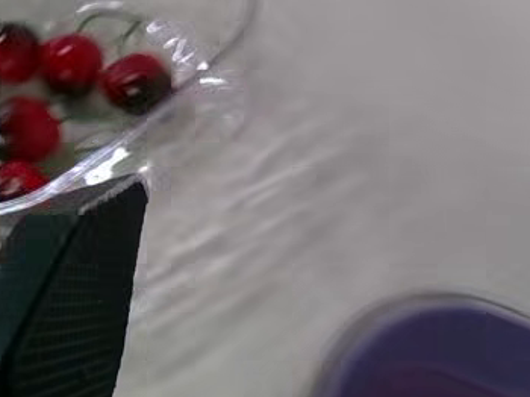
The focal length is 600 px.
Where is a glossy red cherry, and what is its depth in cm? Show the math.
Location: (8, 47)
Edge pixels: (6, 23), (6, 81)
Apparent size = 81 - 23 = 58 px
True size ≈ 2.8 cm
Depth = focal length * true size / apparent size = 600 * 2.8 / 58 = 29.0 cm
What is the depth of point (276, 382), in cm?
21.8
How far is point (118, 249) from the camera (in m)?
0.086
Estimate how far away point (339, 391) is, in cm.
14.5
